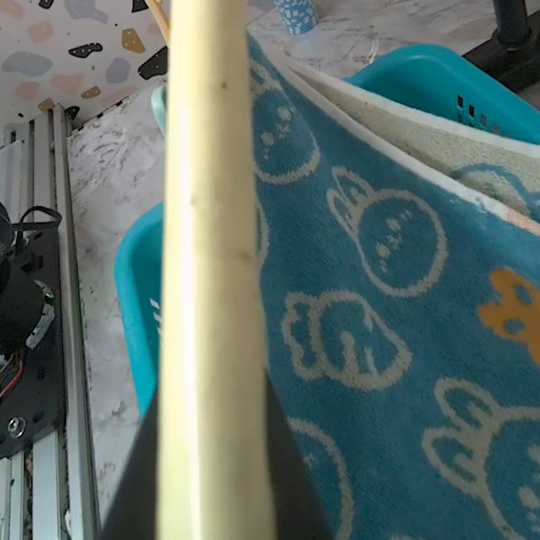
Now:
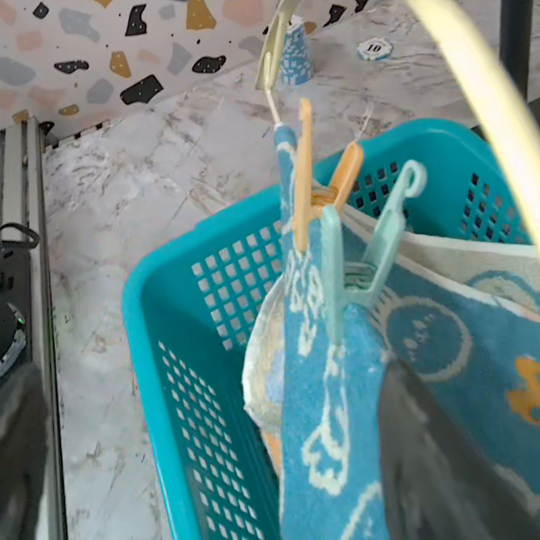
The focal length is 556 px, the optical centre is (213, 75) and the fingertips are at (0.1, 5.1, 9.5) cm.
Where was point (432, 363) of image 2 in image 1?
[403, 276]
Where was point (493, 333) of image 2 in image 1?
[470, 242]
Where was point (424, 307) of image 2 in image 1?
[401, 201]
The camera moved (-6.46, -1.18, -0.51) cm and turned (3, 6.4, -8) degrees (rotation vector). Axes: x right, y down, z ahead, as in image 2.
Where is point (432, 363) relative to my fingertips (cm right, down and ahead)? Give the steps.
Same point in image 1: (403, 276)
Lens distortion: small
With the camera's turn undone = (403, 276) rotated by (-3, -6.4, 8) degrees = (308, 323)
Parallax in x = 308 - 432 = -124 px
Pixels from centre = 308 - 213 = 95 px
Depth = (focal length × move right - pixels from centre × move ahead) / parallax = (556 × (-6.46) - 95 × (-0.51)) / (-124) = (-3591.76 - (-48.45)) / (-124) = -3543.31 / (-124) = 28.6 cm
Right of the camera ≈ 11.3 cm
Down from the camera ≈ 13.8 cm
From the fingertips = (right, down, depth) - fingertips = (11.3, 13.8, 28.6) - (0.1, 5.1, 9.5) = (11.2, 8.7, 19.1) cm
Is that point where the fingertips would close? no
